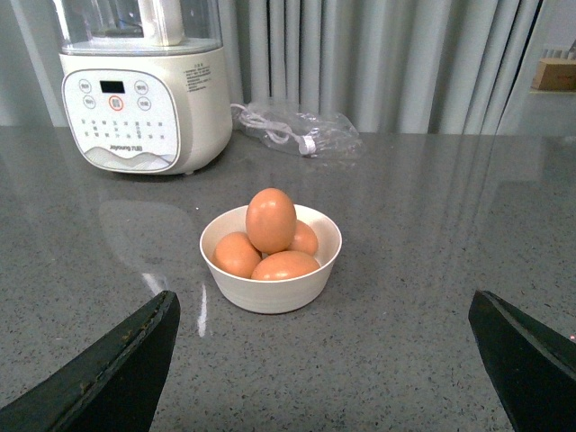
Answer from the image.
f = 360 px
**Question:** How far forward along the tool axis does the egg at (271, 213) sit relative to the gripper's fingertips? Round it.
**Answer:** About 17 centimeters

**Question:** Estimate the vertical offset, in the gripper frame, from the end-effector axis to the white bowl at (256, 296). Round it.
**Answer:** 12 centimeters down

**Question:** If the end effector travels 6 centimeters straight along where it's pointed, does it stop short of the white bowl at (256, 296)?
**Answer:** Yes

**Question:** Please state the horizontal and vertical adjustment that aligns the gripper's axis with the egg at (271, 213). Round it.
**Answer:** 2 centimeters left / 7 centimeters down

